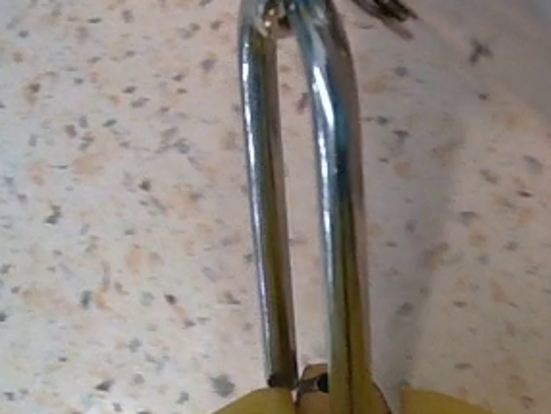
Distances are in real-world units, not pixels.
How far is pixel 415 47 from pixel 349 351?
5.9 centimetres

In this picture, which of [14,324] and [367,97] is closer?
[367,97]

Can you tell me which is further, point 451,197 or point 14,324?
point 14,324

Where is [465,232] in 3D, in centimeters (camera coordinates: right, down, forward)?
(2.9, 0.4, 11.2)

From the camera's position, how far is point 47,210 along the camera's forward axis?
145mm

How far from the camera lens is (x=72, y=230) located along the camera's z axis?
5.58 inches

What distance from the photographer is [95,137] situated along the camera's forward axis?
142 millimetres

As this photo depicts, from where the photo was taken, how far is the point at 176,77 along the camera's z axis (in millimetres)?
136

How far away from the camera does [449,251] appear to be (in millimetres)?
113

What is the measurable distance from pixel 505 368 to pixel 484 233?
0.065ft

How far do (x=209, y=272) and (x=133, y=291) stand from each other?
0.015m

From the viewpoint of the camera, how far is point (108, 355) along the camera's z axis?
13.6 centimetres

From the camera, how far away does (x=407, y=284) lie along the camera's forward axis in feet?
0.378

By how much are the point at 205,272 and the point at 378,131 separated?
1.48 inches

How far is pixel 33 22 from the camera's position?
15.1 cm

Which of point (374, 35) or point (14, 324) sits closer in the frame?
point (374, 35)

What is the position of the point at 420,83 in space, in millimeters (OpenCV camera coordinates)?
(23, -20, 117)

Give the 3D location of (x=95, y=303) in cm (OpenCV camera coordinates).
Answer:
(-3.1, 1.7, 13.8)

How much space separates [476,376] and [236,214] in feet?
0.154

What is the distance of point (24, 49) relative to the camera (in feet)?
0.496

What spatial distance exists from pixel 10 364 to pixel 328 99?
99mm
